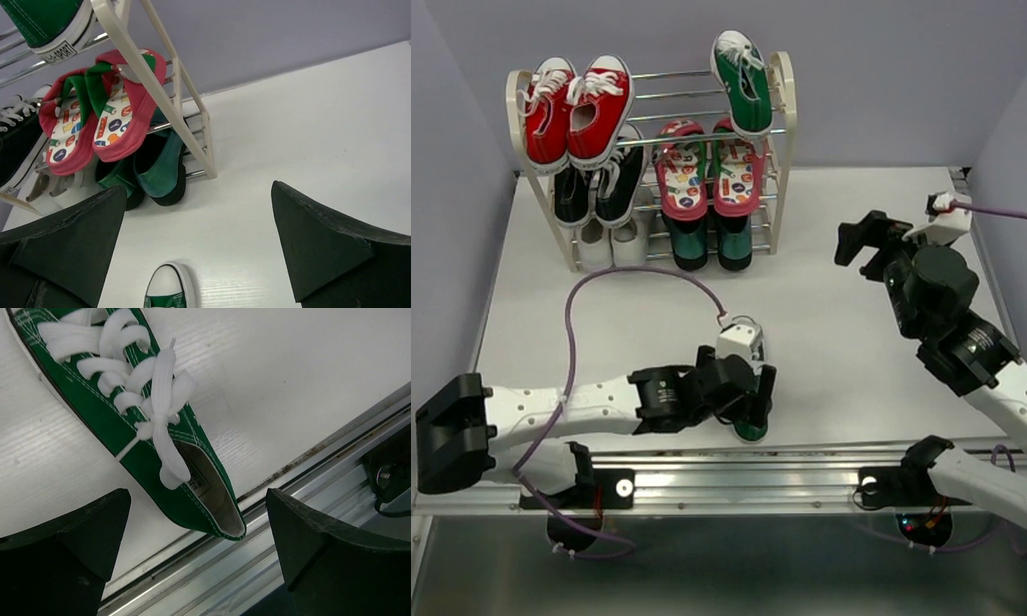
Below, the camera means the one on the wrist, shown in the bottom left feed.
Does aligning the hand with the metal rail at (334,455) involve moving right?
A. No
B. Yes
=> B.
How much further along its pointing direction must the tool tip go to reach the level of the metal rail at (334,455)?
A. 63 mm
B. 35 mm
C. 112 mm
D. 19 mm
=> C.
